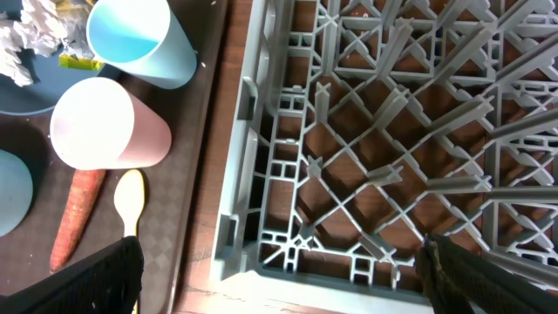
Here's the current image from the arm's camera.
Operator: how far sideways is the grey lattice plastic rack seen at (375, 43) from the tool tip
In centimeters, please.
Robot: Right 9.9 cm
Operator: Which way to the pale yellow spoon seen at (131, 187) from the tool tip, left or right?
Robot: Left
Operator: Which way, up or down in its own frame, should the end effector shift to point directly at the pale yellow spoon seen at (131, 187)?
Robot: Down
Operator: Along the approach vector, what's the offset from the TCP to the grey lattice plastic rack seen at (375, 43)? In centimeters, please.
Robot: 23.6 cm
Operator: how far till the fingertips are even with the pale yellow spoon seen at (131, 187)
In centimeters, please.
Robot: 18.4 cm
